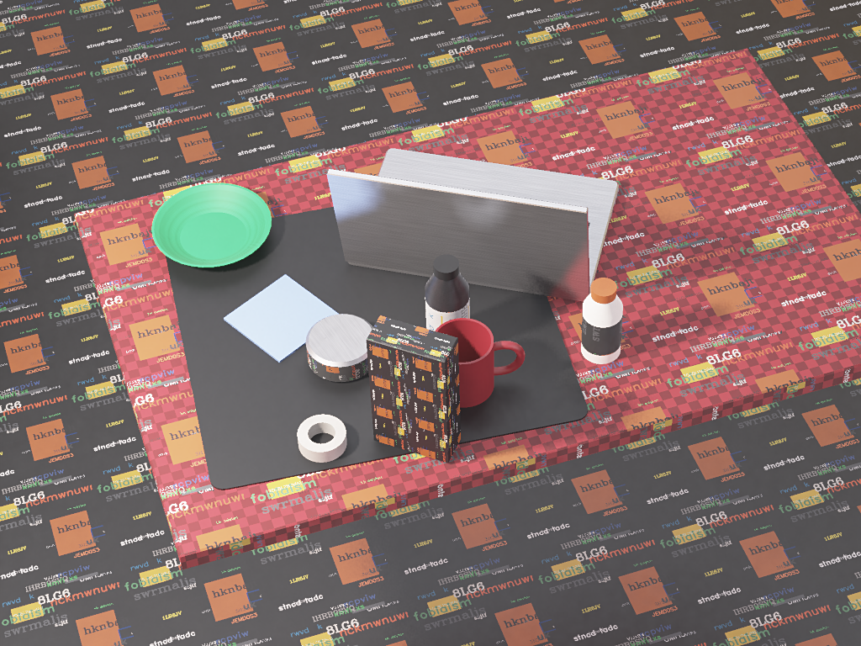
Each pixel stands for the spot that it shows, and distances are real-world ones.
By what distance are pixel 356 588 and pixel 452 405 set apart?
2.940 feet

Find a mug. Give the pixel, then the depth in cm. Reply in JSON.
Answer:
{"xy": [478, 358], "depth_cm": 235.4}

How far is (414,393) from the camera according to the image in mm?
2281

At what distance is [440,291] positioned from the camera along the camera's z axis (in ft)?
7.817

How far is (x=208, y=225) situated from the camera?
261.8cm

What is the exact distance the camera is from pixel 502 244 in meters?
2.442

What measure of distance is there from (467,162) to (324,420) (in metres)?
0.469

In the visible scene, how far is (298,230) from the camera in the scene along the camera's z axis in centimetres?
261.2

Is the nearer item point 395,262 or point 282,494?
point 282,494

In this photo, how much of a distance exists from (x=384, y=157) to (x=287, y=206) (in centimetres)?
14.6

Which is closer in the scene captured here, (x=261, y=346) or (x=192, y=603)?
(x=261, y=346)

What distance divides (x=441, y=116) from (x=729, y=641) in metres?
1.250

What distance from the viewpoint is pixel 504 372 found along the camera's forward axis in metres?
2.413

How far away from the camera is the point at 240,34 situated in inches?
158.64

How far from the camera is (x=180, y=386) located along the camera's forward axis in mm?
2444

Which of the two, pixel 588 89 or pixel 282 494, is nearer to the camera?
pixel 282 494

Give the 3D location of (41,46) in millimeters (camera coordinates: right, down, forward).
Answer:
(-761, -541, 4021)

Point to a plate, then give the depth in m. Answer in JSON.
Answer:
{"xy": [211, 225], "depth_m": 2.618}

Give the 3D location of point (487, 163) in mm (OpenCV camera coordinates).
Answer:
(74, -207, 2668)
